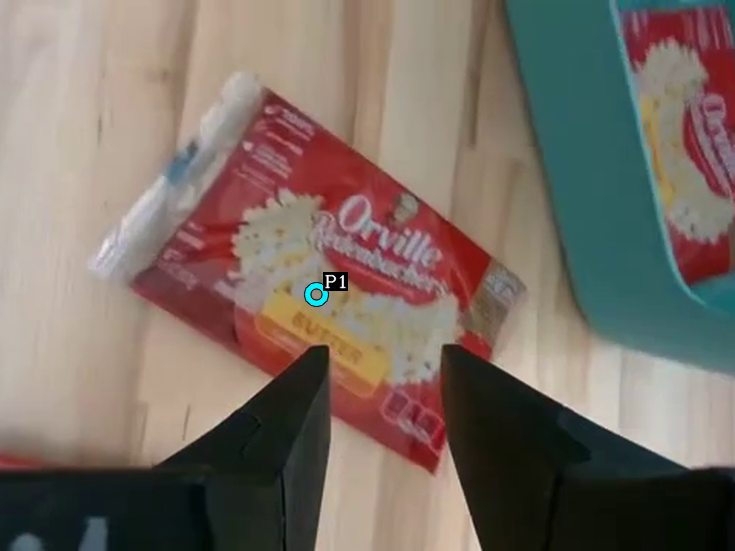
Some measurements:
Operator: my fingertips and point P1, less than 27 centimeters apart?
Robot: yep
